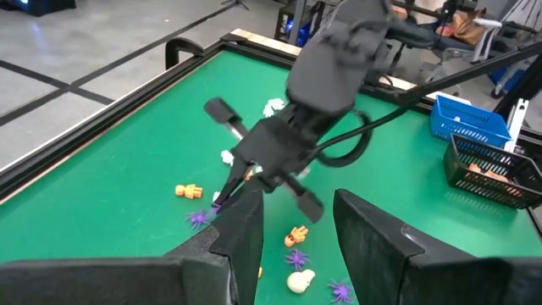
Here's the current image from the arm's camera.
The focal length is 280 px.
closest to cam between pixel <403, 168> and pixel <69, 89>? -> Pixel <403, 168>
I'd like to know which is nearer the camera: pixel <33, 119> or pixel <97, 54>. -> Pixel <33, 119>
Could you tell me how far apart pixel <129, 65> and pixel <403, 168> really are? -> 2.11 m
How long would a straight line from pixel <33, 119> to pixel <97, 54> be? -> 0.84 m
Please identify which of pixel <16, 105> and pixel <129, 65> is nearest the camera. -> Pixel <16, 105>
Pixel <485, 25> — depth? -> 2.22 m
